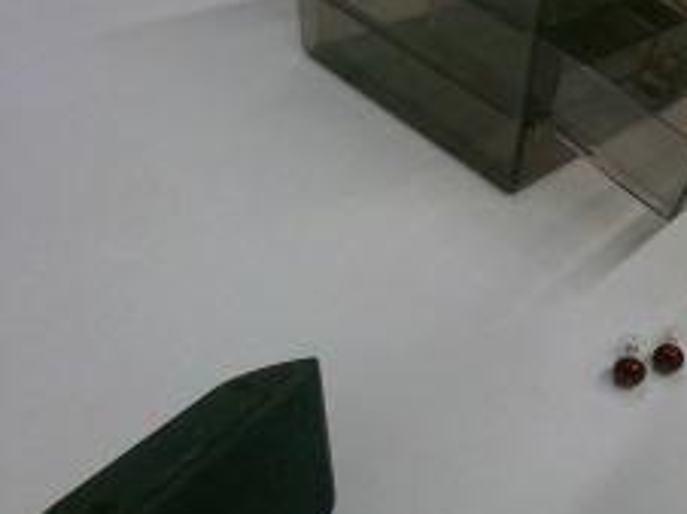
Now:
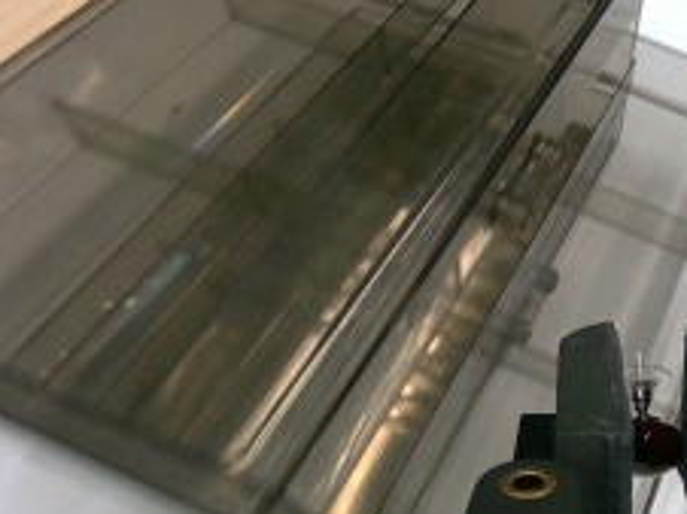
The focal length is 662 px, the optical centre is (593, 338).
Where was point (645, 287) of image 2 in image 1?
out of view
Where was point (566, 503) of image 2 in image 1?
on the gripper
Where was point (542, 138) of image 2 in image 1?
out of view
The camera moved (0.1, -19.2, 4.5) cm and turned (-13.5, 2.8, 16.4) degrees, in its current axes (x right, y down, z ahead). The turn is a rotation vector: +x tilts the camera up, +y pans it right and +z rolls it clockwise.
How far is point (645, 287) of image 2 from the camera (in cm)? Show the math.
Same point in image 1: out of view, so can't triangulate
Estimated depth ≈ 28.3 cm
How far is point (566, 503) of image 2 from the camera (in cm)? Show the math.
Same point in image 1: it moves with the camera, so can't triangulate
Estimated depth ≈ 6.7 cm
